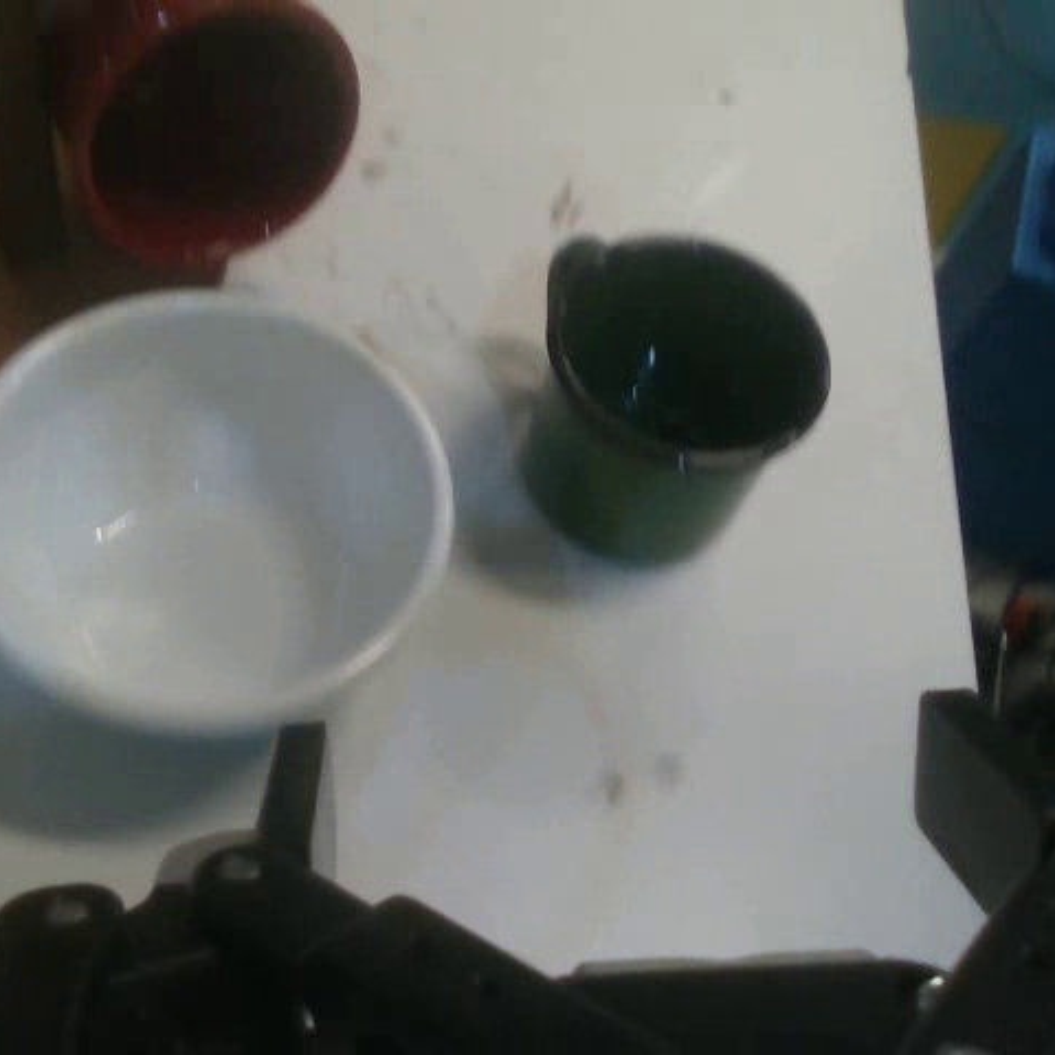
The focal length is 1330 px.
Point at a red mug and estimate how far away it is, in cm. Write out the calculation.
Position in the image: (205, 110)
Edge pixels: (60, 134), (352, 134)
Size in the image = 352 - 60 = 292 px
Physical size ≈ 9.6 cm
Distance from the camera = focal length * physical size / size in the image = 1330 * 9.6 / 292 = 43.7 cm
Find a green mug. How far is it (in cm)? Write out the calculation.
Position in the image: (689, 361)
Edge pixels: (655, 561), (702, 242)
Size in the image = sqrt((702 - 655)^2 + (561 - 242)^2) = 322 px
Physical size ≈ 10.8 cm
Distance from the camera = focal length * physical size / size in the image = 1330 * 10.8 / 322 = 44.6 cm
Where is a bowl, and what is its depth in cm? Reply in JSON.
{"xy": [201, 495], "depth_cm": 44.7}
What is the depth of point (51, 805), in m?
0.399
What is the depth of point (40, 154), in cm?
44.5
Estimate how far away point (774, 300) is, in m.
0.434
